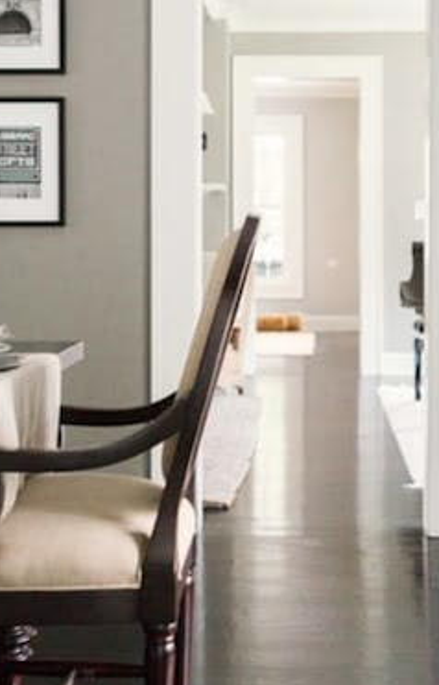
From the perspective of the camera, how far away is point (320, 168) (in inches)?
710

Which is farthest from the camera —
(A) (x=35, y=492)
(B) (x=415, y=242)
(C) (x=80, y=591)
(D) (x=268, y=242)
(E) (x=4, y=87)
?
(D) (x=268, y=242)

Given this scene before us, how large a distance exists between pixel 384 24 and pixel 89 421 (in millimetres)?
9227

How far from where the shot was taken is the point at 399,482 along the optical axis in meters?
6.42

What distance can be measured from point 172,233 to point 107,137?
39 centimetres

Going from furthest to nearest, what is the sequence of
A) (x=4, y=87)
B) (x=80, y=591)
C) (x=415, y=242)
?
(x=415, y=242)
(x=4, y=87)
(x=80, y=591)

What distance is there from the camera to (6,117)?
5.19 meters

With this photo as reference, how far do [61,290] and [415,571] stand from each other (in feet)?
5.06

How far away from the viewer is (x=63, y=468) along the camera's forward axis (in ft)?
8.11

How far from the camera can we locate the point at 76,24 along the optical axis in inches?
204

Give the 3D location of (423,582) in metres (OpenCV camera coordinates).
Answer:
(0.59, 0.70, 4.48)

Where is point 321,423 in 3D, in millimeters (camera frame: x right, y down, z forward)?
(573, 454, 8635)

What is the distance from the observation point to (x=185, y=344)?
523cm

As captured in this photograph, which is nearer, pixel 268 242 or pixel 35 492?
pixel 35 492

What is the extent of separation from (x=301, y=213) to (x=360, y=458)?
11088 millimetres

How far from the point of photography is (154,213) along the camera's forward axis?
5.21 m

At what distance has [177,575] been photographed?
2.57 metres

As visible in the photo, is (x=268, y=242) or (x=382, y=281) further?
(x=268, y=242)

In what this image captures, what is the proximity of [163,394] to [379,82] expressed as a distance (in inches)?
292

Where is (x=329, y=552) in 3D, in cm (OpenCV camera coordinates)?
(35, 67, 491)

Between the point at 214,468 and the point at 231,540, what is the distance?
1.73 metres

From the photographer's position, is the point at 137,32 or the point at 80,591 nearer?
the point at 80,591

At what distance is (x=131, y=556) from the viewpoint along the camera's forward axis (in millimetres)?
2522
